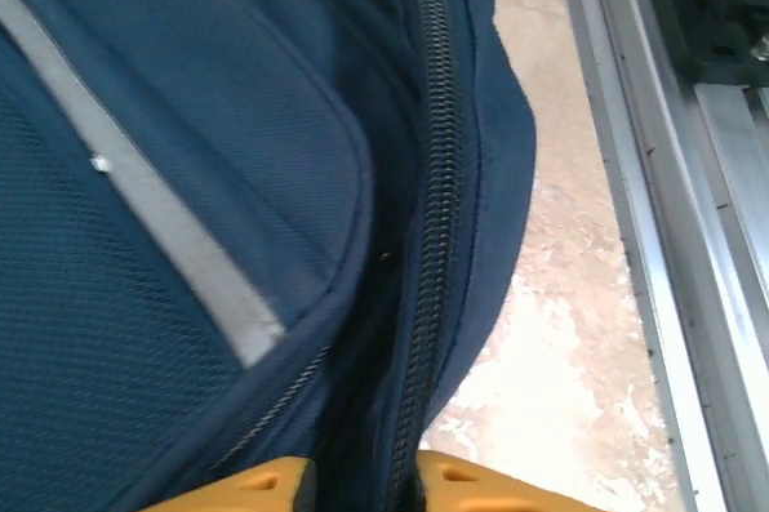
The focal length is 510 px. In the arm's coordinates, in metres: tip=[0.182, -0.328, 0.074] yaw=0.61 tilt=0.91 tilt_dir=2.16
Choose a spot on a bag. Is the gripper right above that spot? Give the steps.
Bag: at (236, 203)
Spot straight below the gripper: (355, 474)
Offset right in the picture ≈ -0.024 m
Offset up in the picture ≈ 0.052 m
Picture right, in the arm's axes = (cos(yaw), sin(yaw)) = (cos(0.61), sin(0.61)) = (0.820, 0.573)
Picture up, in the arm's axes = (-sin(yaw), cos(yaw)) = (-0.573, 0.820)
Move = offset right × picture right + offset up × picture up = -0.024 × (0.820, 0.573) + 0.052 × (-0.573, 0.820) = (-0.049, 0.029) m
Goal = tip + move = (0.182, -0.328) + (-0.049, 0.029) = (0.133, -0.299) m
Length of the move = √((-0.049)² + 0.029²) = 0.057 m
Lined up (within 0.02 m)? 0.057 ≥ 0.02, so no
